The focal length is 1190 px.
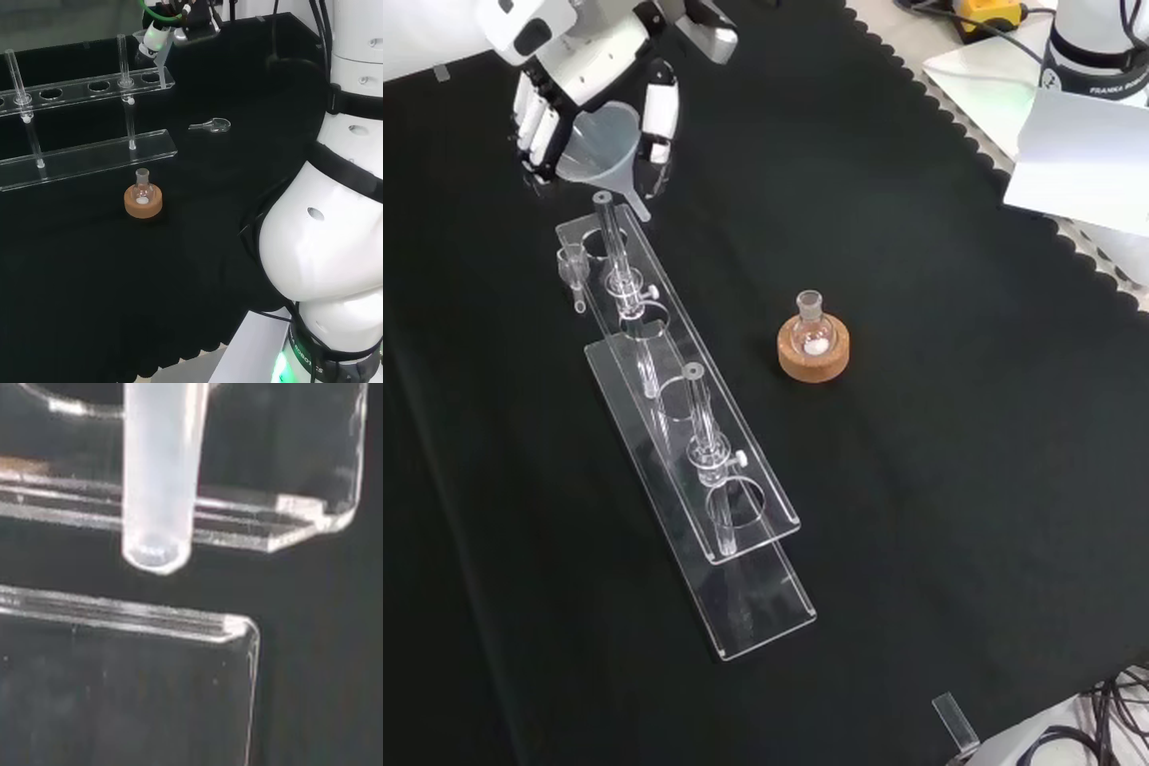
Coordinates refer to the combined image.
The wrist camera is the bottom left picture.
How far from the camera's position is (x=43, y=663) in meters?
0.37

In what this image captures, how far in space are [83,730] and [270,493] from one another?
0.19 metres

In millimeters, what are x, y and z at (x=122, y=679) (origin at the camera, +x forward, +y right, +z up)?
(370, -22, -33)

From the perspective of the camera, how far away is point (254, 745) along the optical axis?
36.4 centimetres

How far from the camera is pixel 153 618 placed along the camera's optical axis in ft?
1.26

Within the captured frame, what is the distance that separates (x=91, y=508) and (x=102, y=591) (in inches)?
7.93

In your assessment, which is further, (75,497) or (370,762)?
(370,762)

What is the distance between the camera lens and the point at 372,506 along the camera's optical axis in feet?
1.35

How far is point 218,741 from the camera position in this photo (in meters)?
0.36

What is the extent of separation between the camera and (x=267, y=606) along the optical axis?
1.278 feet

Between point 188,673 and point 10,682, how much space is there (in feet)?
0.18

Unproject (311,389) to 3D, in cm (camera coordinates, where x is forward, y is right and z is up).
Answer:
(19.6, 1.9, 3.0)

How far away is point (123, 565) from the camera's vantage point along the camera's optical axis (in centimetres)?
39.4

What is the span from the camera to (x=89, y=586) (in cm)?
38.8

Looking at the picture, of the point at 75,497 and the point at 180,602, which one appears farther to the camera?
the point at 180,602

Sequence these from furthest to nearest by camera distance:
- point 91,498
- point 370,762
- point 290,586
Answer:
point 290,586 > point 370,762 > point 91,498

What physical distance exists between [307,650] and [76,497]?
0.21 m
